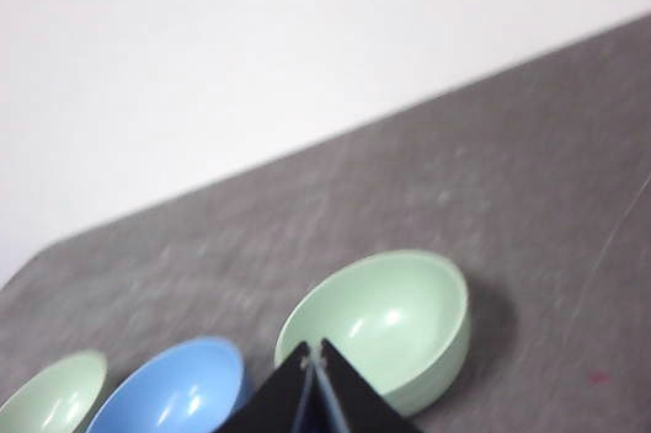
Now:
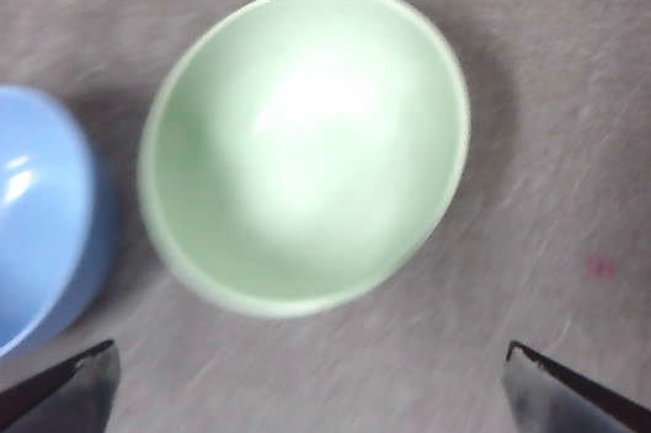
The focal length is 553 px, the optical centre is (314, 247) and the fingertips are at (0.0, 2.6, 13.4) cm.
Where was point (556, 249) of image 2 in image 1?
[564, 375]
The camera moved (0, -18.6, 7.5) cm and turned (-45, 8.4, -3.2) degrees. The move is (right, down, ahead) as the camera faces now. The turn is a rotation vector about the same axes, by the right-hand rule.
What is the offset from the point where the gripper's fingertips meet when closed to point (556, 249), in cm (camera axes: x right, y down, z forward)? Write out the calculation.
Match in image 1: (564, 375)
Lens distortion: small
With the camera's turn undone = (564, 375) rotated by (45, -8.4, 3.2) degrees = (500, -79)
Disparity in y = -79 − 249 = -328 px
Pixels from centre = -79 − 247 = -326 px
Depth = (focal length × move down − pixels from centre × move ahead) ÷ disparity = (553 × (-18.6) − (-326) × 7.5) ÷ (-328) = (-10285.8 − (-2445)) ÷ (-328) = -7840.8 ÷ (-328) = 23.9 cm
Right of the camera = (x − centre x) × depth ÷ focal length = (556 − 314) × 23.9 ÷ 553 = 10.5 cm
Down from the camera = (y − centre y) × depth ÷ focal length = (249 − 247) × 23.9 ÷ 553 = 0.1 cm
Offset = (right, down, depth) − fingertips = (10.5, 0.1, 23.9) − (0.0, 2.6, 13.4) = (10.5, -2.5, 10.5) cm
Between the fingers? no
